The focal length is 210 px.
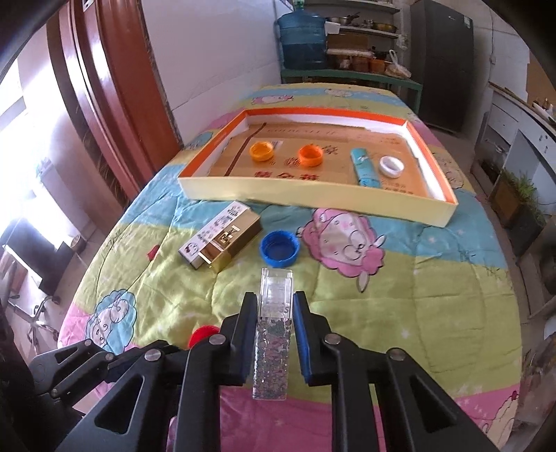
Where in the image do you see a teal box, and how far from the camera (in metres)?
(362,167), 0.219 metres

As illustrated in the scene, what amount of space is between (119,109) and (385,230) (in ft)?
1.314

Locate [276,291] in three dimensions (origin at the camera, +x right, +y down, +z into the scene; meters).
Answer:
(0.000, 0.028, 0.120)

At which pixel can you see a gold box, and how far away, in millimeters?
(236, 239), 175 millimeters

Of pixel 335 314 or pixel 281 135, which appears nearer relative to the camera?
pixel 335 314

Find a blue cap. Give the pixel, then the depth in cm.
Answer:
(279,248), 17.8 cm

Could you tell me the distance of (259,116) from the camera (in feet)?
1.145

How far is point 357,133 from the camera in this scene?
11.81 inches

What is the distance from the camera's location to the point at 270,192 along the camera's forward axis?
0.664 ft

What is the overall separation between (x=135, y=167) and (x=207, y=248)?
28.5 centimetres

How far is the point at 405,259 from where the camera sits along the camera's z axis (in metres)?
0.159

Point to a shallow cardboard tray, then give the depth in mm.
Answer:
[312, 196], 193 mm

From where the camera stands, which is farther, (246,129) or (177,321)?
(246,129)

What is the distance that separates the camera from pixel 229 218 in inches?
7.81

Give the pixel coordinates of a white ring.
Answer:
[391,166]

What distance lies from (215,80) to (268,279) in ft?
1.743

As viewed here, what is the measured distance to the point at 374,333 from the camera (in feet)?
0.419

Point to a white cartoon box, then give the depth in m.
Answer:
[212,232], 0.190 m

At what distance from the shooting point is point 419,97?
78.4 centimetres

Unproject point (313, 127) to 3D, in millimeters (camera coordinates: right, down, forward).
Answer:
(66, -200, 325)

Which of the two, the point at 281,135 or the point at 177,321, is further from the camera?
the point at 281,135

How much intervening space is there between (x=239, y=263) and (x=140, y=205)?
0.191 metres

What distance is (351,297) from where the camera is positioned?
14.7 centimetres
